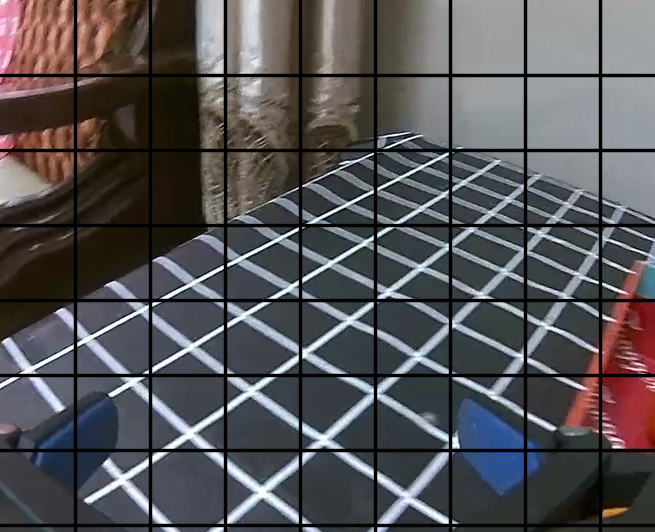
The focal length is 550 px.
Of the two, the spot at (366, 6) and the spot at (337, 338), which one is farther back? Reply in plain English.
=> It would be the spot at (366, 6).
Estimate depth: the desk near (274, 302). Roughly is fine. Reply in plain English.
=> The depth is 32cm.
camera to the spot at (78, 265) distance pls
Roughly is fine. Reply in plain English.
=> It's 63cm away.
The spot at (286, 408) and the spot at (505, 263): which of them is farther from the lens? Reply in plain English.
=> The spot at (505, 263) is further.
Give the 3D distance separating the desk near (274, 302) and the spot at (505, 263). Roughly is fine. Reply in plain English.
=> Somewhere around 17cm.
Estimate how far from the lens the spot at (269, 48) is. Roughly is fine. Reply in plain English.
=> I'd estimate 53cm.
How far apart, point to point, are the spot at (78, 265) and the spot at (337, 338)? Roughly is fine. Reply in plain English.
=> About 46cm.
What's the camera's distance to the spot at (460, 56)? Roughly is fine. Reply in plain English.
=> The camera is 56cm from the spot at (460, 56).
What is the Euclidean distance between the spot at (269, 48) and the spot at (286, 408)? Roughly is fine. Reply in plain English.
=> About 40cm.
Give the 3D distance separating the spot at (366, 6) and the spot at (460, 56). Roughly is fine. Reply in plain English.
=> Around 13cm, point to point.
